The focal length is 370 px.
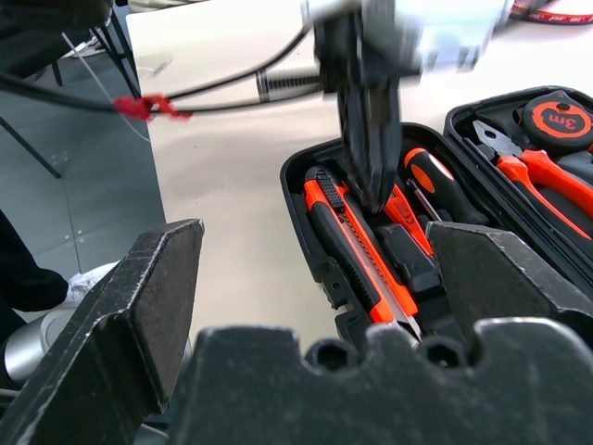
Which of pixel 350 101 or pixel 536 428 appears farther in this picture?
pixel 350 101

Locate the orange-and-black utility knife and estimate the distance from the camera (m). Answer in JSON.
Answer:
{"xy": [357, 251], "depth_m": 0.239}

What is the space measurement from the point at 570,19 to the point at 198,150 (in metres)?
0.413

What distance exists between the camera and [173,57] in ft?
1.446

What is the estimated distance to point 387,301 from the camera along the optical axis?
0.719 ft

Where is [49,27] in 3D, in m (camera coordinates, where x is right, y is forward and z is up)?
(-0.147, 0.218, 0.117)

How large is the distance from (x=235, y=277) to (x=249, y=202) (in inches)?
2.71

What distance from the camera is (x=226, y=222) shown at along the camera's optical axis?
0.938ft

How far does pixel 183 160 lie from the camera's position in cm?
33.5

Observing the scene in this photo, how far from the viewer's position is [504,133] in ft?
0.964

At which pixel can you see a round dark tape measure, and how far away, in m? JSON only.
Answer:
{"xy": [557, 119], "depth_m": 0.287}

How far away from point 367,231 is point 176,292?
188 mm

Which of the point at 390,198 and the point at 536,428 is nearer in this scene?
the point at 536,428

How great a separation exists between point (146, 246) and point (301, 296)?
17.9 centimetres

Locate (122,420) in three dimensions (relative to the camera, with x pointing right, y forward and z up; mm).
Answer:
(-29, 62, -34)

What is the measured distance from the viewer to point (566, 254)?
0.213 meters

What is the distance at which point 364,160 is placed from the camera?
0.225m

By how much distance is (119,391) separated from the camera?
61 millimetres

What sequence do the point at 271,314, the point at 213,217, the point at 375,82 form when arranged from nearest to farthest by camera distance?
1. the point at 375,82
2. the point at 271,314
3. the point at 213,217
